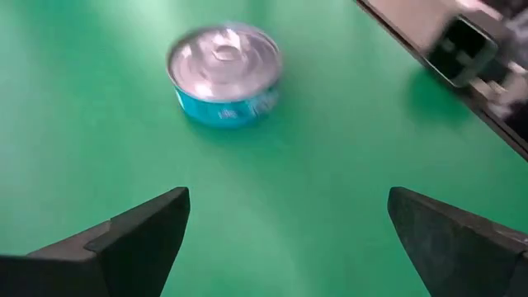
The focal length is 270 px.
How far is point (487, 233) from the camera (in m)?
0.066
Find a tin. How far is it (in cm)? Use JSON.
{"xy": [225, 72], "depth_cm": 19.4}
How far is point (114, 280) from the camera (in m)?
0.062
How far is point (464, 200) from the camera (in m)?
0.183
